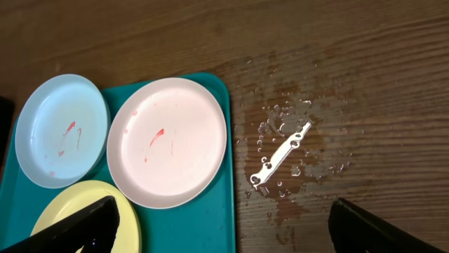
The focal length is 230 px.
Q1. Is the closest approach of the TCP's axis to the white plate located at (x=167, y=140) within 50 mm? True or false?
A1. False.

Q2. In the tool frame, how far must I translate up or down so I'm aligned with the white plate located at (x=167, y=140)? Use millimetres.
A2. 89 mm down.

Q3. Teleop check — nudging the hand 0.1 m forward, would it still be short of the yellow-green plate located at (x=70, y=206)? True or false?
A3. True.

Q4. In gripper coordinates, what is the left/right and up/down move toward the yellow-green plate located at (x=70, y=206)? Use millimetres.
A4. 238 mm left / 189 mm down.

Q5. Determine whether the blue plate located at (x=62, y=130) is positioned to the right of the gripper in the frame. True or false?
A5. False.

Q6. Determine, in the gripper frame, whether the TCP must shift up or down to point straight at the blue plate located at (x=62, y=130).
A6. Down.

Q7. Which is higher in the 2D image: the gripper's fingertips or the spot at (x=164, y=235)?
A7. The gripper's fingertips.

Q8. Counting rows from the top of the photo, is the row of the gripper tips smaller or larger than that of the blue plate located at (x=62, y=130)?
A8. Larger.

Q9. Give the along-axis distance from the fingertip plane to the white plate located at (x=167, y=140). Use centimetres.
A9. 22.4 cm.

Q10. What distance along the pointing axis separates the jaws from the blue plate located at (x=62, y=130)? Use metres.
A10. 0.275 m.

